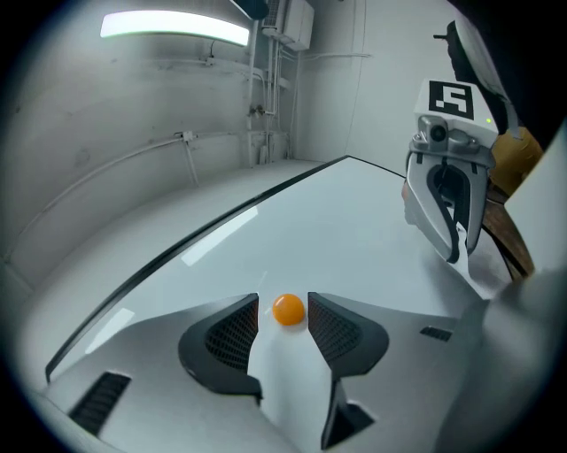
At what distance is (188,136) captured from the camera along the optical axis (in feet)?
2.97

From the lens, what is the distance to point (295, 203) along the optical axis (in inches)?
9.43

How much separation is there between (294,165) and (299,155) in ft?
1.55

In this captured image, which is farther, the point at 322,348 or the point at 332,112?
the point at 332,112

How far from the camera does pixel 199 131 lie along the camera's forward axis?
1.14 metres

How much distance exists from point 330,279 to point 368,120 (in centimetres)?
225.9

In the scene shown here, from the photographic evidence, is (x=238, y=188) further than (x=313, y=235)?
Yes

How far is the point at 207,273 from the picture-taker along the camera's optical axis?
0.449ft

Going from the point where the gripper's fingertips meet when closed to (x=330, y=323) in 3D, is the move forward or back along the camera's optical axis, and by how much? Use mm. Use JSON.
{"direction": "back", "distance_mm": 37}

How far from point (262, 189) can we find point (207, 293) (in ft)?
4.02

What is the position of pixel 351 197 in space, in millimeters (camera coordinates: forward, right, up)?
(270, 147, 63)

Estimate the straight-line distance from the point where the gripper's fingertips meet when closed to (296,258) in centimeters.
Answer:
4.7

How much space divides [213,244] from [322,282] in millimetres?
144

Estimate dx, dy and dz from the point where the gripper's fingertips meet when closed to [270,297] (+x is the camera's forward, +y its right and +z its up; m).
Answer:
(0.011, -0.021, -0.016)

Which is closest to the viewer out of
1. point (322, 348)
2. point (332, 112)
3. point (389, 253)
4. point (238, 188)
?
point (322, 348)

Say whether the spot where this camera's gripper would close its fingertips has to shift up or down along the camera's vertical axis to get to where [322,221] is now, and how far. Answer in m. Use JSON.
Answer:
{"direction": "up", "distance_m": 0.061}

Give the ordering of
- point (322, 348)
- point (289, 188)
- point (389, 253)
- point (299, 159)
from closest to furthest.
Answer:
point (322, 348), point (389, 253), point (289, 188), point (299, 159)

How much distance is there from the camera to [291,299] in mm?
112

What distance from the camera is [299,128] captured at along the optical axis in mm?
2034

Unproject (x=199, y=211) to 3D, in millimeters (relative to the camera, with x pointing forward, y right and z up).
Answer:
(934, -648, 113)

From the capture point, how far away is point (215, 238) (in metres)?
0.18

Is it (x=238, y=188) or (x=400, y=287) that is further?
(x=238, y=188)

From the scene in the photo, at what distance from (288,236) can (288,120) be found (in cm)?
259.3

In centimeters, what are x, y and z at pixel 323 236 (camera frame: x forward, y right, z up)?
(18.1, 5.6, -1.4)

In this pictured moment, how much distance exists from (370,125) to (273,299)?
90.08 inches

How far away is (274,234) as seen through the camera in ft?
0.59

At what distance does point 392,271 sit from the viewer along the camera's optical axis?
0.465 ft
